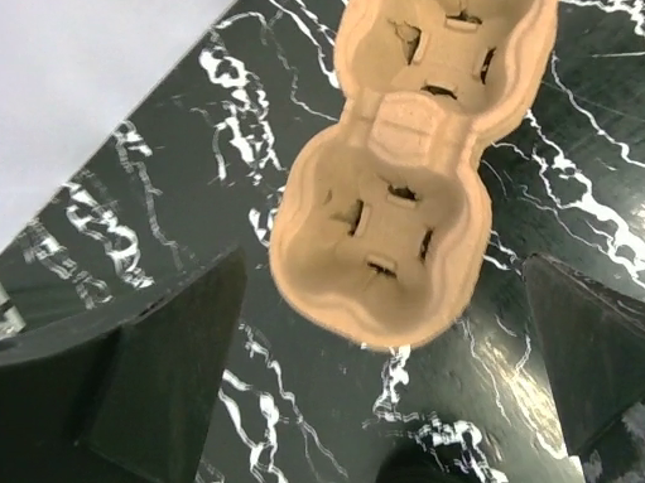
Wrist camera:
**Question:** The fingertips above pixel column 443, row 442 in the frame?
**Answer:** Yes.

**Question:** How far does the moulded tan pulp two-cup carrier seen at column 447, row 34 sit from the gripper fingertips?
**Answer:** I estimate 178 mm.

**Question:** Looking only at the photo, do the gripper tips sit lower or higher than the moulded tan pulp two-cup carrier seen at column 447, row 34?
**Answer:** In the photo, the gripper tips appear lower than the moulded tan pulp two-cup carrier seen at column 447, row 34.

